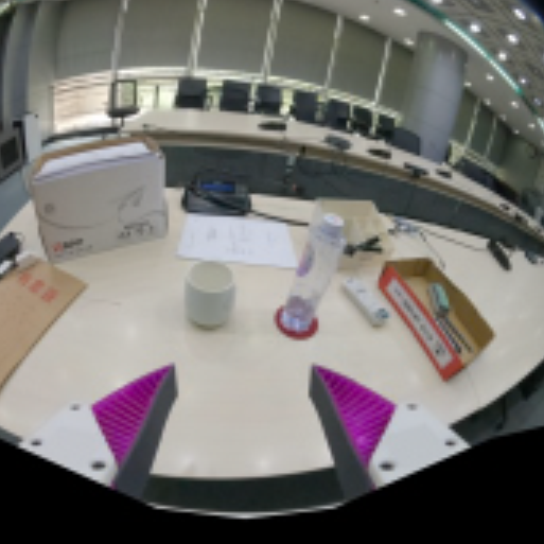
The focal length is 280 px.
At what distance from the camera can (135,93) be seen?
133.61 inches

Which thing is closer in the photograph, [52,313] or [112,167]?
[52,313]

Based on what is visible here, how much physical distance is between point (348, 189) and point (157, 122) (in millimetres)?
1934

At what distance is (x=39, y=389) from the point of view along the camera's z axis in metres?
0.304

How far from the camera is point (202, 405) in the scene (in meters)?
0.386

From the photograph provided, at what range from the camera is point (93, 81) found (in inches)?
125.00

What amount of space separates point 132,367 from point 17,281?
0.384m

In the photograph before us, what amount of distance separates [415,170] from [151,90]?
4416 mm

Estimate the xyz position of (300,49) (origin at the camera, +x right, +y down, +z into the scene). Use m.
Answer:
(0.680, -4.288, 4.052)

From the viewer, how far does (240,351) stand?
1.573ft

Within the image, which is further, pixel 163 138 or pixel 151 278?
pixel 163 138

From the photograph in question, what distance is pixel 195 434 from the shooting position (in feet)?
1.139

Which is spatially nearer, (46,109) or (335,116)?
(46,109)

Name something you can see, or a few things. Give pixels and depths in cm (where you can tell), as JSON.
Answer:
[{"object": "white case", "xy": [100, 198], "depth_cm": 50.0}, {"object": "pale table", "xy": [240, 389], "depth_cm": 42.2}, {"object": "flat brown carton", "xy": [17, 322], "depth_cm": 36.7}, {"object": "orange box", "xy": [434, 316]}]

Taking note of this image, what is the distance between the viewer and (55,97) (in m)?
2.994

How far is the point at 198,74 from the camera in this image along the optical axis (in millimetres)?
3916

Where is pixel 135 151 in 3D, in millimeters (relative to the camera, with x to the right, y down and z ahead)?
(-348, -314, 607)

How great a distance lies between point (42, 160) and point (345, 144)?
6.452 ft
